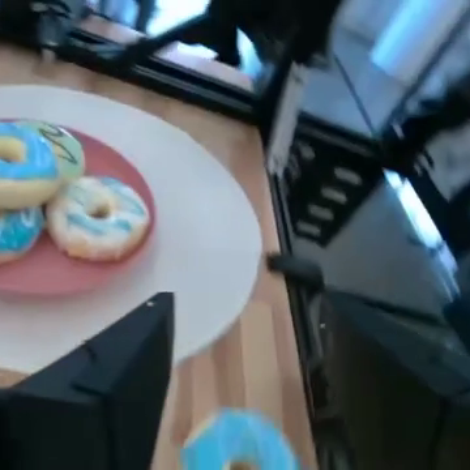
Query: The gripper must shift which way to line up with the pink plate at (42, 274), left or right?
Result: left
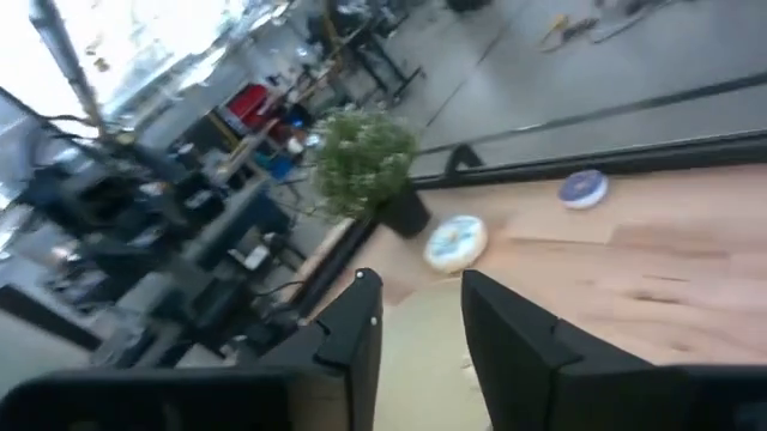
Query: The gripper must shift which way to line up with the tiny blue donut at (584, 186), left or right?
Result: right
